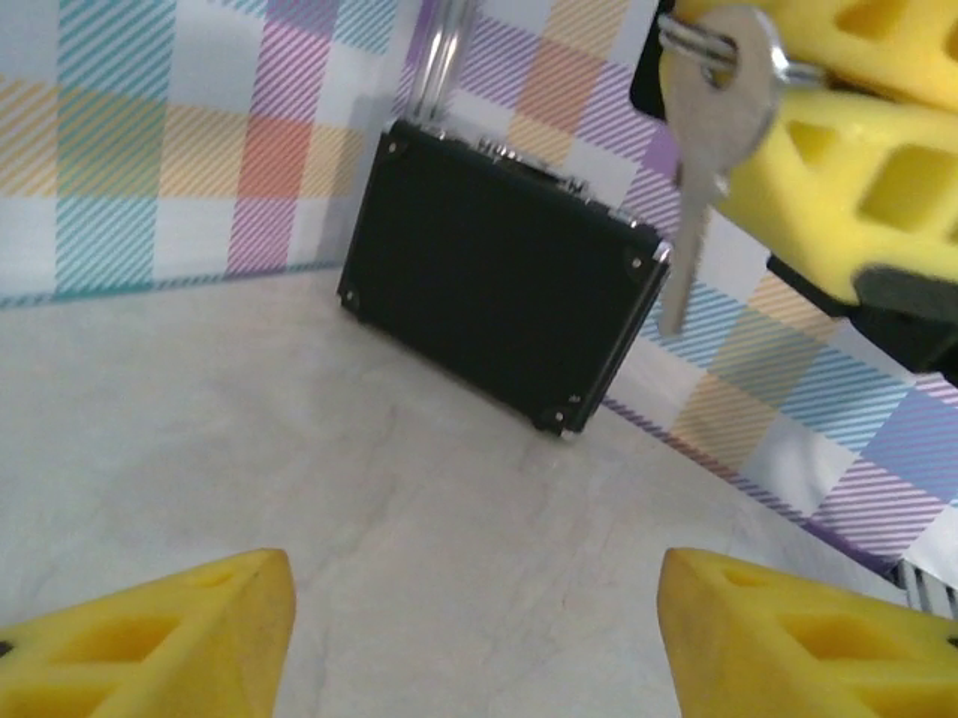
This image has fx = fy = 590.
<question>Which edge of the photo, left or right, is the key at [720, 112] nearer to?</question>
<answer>right</answer>
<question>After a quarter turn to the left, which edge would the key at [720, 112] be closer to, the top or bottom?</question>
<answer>top</answer>
